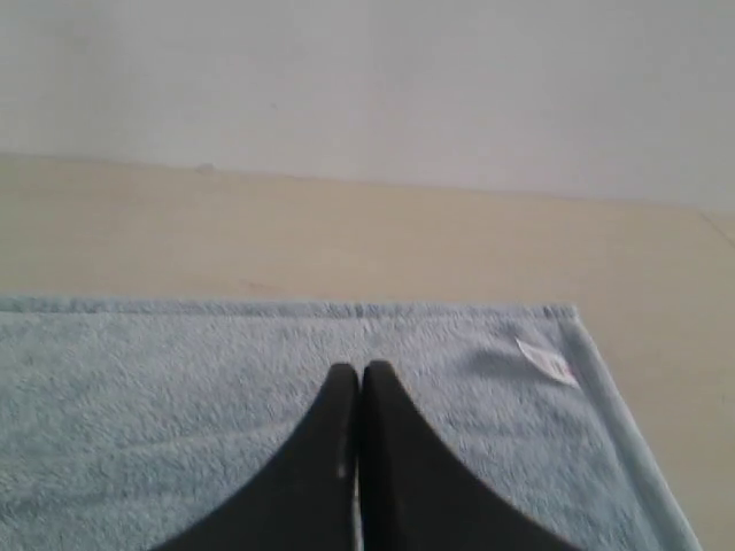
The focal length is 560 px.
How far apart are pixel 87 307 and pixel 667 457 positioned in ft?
1.355

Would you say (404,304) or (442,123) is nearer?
(404,304)

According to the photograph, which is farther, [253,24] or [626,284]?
[253,24]

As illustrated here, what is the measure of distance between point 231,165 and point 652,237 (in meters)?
0.484

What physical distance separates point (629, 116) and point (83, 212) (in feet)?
1.936

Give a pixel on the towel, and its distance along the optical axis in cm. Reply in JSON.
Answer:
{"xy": [172, 402], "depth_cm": 35.8}

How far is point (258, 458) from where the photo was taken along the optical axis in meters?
0.324

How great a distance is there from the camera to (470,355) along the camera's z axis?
0.410 m

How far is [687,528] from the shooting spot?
11.63 inches

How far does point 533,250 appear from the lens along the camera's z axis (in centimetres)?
55.0

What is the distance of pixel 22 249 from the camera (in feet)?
1.683

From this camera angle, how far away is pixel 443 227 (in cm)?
58.4

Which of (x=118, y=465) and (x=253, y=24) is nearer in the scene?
(x=118, y=465)

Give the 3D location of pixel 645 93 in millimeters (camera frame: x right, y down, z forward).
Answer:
(300, -169, 612)

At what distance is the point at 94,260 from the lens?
0.502 metres

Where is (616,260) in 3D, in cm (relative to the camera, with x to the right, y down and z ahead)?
(23.7, 0.8, 54.1)

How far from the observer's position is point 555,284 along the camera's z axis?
49.8 centimetres

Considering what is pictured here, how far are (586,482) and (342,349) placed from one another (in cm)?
17.6
